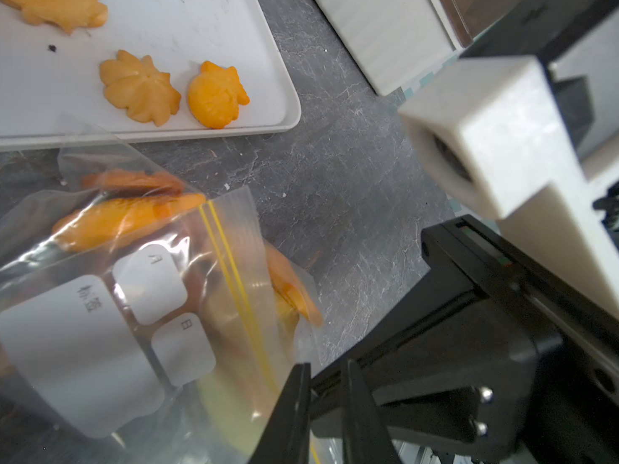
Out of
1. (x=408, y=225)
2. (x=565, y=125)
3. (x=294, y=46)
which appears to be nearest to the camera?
(x=565, y=125)

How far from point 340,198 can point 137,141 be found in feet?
0.614

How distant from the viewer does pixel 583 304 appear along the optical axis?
7.8 centimetres

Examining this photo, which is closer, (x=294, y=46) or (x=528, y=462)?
(x=528, y=462)

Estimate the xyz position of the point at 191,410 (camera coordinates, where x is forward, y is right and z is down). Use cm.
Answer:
(15.4, -6.1, 8.6)

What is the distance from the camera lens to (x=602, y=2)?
1.83 inches

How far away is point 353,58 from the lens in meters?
0.415

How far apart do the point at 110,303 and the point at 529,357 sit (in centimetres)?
13.9

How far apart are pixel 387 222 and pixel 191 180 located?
0.244 meters

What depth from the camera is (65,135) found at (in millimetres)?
145

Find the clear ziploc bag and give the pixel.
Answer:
[91, 337]

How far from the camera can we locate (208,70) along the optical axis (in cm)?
20.2

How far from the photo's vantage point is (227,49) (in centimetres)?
23.8

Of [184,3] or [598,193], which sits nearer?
[598,193]

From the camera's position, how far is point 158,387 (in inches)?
4.99

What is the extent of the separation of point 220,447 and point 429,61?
0.445m

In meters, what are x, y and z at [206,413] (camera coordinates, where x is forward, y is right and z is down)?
(0.156, -0.054, 0.089)

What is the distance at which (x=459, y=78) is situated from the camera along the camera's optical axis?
6.1 cm
